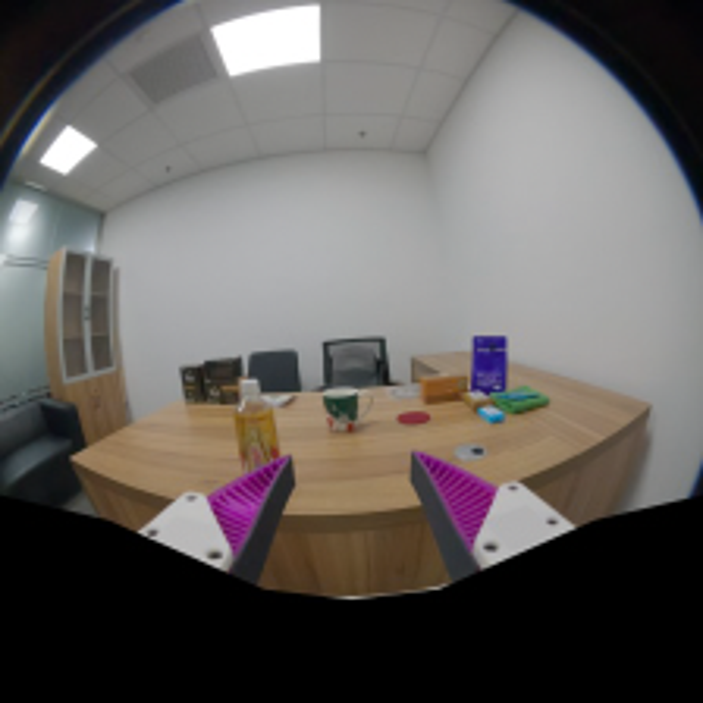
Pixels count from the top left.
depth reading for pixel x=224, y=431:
0.7 m.
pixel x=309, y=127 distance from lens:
1.5 m.
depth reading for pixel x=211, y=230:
1.9 m.
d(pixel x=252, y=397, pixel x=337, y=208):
2.0 m.
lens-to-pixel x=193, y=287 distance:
2.0 m.
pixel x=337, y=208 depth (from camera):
2.0 m.
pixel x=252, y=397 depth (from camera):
0.4 m.
